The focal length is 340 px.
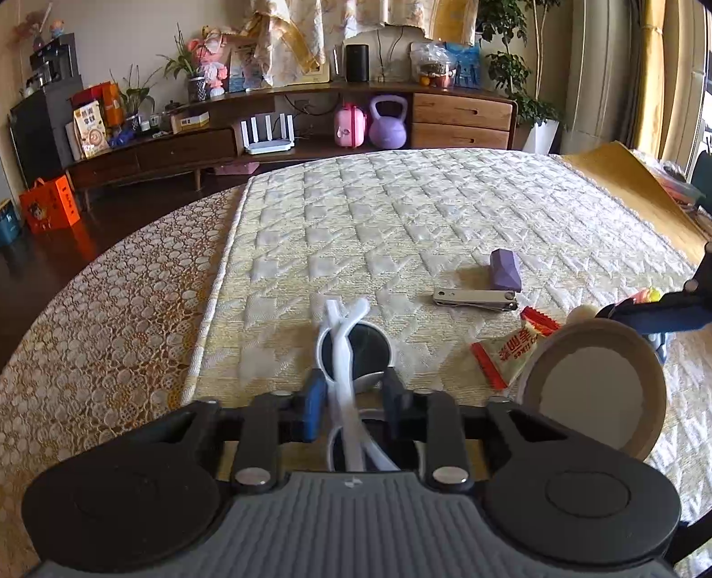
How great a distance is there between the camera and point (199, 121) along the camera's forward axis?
1.413m

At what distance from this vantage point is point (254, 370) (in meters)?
0.179

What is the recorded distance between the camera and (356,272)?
247mm

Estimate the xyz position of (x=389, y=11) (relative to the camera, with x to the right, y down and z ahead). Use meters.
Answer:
(0.167, -1.355, 1.223)

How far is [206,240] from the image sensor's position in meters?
0.296

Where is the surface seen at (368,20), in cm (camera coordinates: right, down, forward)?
(6.5, -131.5, 126.0)

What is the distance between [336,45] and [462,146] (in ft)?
2.645

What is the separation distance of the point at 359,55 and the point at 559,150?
121.8 centimetres

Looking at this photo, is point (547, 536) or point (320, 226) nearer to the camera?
point (547, 536)

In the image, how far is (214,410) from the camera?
3.47 inches

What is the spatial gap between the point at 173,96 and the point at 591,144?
7.647 feet

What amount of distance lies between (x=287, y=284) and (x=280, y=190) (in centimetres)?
17.1

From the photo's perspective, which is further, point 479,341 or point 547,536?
point 479,341

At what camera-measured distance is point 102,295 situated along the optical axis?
238 mm

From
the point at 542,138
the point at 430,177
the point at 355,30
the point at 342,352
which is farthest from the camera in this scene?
the point at 542,138

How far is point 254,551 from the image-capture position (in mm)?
39

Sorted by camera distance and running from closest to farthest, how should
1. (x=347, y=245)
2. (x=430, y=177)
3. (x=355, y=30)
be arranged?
(x=347, y=245)
(x=430, y=177)
(x=355, y=30)

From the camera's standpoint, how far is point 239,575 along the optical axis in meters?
0.033

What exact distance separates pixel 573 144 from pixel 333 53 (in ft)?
4.462

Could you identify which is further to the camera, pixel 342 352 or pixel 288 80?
pixel 288 80

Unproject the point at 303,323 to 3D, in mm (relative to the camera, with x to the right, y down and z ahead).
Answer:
(-33, 21, 208)

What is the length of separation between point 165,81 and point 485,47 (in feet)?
5.876

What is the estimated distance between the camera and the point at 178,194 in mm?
1576
